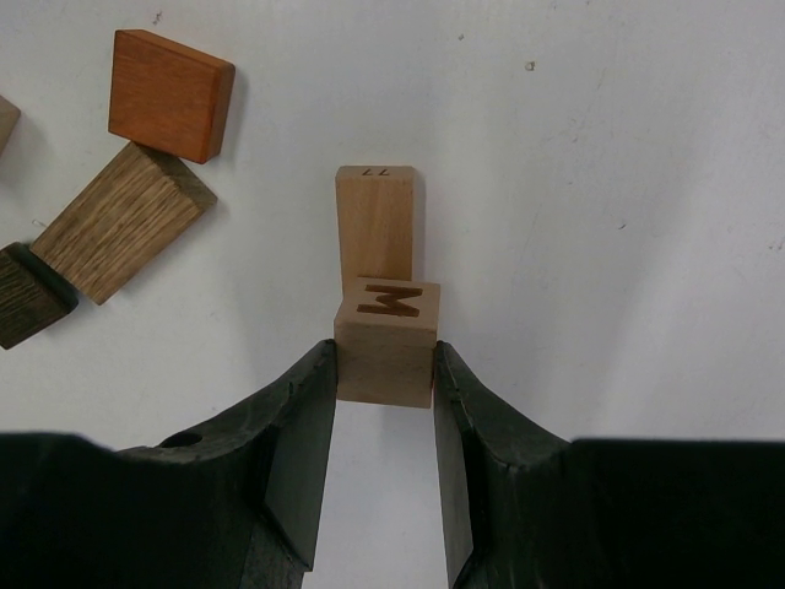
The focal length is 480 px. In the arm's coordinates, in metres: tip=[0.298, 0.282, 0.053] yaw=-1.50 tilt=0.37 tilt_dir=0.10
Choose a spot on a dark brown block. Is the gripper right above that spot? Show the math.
Dark brown block: pixel (37, 297)
Where the gripper would land: (385, 351)
Offset right in the image ≈ -0.126 m
Offset up in the image ≈ 0.005 m
Image right, in the arm's axes = (cos(yaw), sin(yaw)) = (cos(-1.50), sin(-1.50)) = (0.071, -0.997)
Image up, in the arm's axes = (-sin(yaw), cos(yaw)) = (0.997, 0.071)
Move = offset right × image right + offset up × image up = -0.126 × (0.071, -0.997) + 0.005 × (0.997, 0.071) = (-0.004, 0.126) m
Target = tip + move = (0.298, 0.282) + (-0.004, 0.126) = (0.294, 0.408) m
Length of the move = √((-0.004)² + 0.126²) = 0.126 m
Lined up (within 0.02 m)? 0.126 ≥ 0.02, so no
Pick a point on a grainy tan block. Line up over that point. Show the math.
Grainy tan block: pixel (388, 318)
Where the gripper would land: (385, 351)
Offset right in the image ≈ 0.001 m
Offset up in the image ≈ 0.016 m
Image right, in the arm's axes = (cos(yaw), sin(yaw)) = (cos(-1.50), sin(-1.50)) = (0.071, -0.997)
Image up, in the arm's axes = (-sin(yaw), cos(yaw)) = (0.997, 0.071)
Move = offset right × image right + offset up × image up = 0.001 × (0.071, -0.997) + 0.016 × (0.997, 0.071) = (0.016, 0.000) m
Target = tip + move = (0.298, 0.282) + (0.016, 0.000) = (0.314, 0.282) m
Length of the move = √(0.016² + 0.000²) = 0.016 m
Lined up before the move (within 0.02 m)? 0.016 < 0.02, so yes
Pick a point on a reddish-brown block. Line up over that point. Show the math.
Reddish-brown block: pixel (169, 86)
Where the gripper would land: (385, 351)
Offset right in the image ≈ -0.062 m
Offset up in the image ≈ 0.075 m
Image right, in the arm's axes = (cos(yaw), sin(yaw)) = (cos(-1.50), sin(-1.50)) = (0.071, -0.997)
Image up, in the arm's axes = (-sin(yaw), cos(yaw)) = (0.997, 0.071)
Move = offset right × image right + offset up × image up = -0.062 × (0.071, -0.997) + 0.075 × (0.997, 0.071) = (0.070, 0.067) m
Target = tip + move = (0.298, 0.282) + (0.070, 0.067) = (0.368, 0.349) m
Length of the move = √(0.070² + 0.067²) = 0.097 m
Lined up before the move (within 0.02 m)? 0.097 ≥ 0.02, so no
